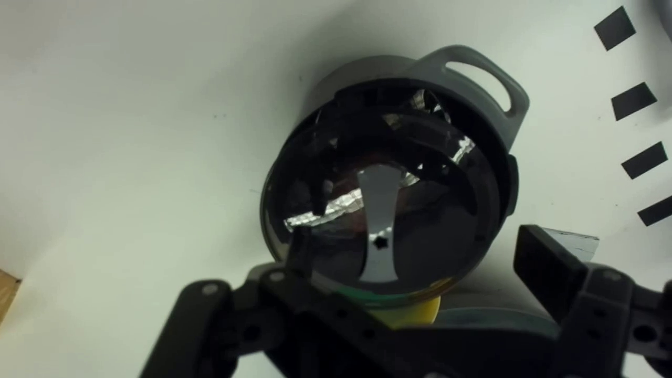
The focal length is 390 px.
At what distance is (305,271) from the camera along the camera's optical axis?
128 millimetres

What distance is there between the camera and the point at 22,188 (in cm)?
26.9

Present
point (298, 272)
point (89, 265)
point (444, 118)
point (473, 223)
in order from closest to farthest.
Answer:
point (298, 272) < point (444, 118) < point (473, 223) < point (89, 265)

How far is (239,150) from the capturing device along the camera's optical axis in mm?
262

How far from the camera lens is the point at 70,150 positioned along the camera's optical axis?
25.8 centimetres

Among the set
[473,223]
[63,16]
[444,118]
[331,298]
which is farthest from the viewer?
[63,16]

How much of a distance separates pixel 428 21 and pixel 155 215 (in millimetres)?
229

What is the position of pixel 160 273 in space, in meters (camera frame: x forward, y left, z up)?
(0.310, 0.142, -0.067)

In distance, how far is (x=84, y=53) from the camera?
22.9cm

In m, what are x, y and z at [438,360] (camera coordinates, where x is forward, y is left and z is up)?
(0.080, -0.021, -0.036)

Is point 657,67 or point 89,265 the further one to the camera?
point 89,265

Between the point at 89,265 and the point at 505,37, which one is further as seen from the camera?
the point at 89,265

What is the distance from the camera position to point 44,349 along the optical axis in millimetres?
344

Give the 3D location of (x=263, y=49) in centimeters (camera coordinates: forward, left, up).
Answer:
(23.2, 4.5, 8.5)

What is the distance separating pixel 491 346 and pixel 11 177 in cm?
31.7

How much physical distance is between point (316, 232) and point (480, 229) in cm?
8.1

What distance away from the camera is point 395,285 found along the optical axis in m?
0.206

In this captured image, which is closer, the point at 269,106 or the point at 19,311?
the point at 269,106

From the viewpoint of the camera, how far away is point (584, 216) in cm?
29.7

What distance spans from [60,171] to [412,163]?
243 millimetres

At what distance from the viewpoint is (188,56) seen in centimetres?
23.2

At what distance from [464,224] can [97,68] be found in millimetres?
231
